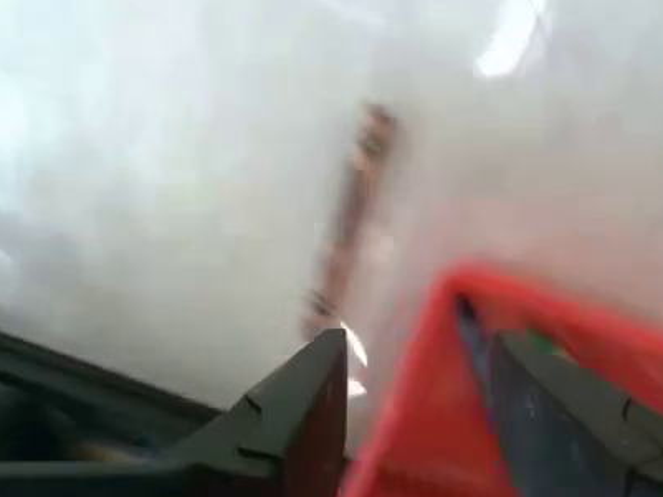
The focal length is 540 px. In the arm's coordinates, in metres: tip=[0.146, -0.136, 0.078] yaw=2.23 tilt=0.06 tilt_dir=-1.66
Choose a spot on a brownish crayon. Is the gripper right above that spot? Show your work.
Brownish crayon: pixel (354, 207)
Where the gripper would land: (410, 235)
Error right in the image ≈ -0.021 m
Error up in the image ≈ 0.011 m
Image right, in the arm's axes = (cos(yaw), sin(yaw)) = (cos(2.23), sin(2.23)) = (-0.612, 0.790)
Image up, in the arm's axes = (-sin(yaw), cos(yaw)) = (-0.790, -0.612)
Move = error right · image right + error up · image up = -0.021 · (-0.612, 0.790) + 0.011 · (-0.790, -0.612) = (0.004, -0.023) m
Goal = tip + move = (0.146, -0.136) + (0.004, -0.023) = (0.150, -0.159) m
Distance to move = √(0.004² + (-0.023)²) = 0.023 m
Lined up (within 0.02 m)? 0.023 ≥ 0.02, so no
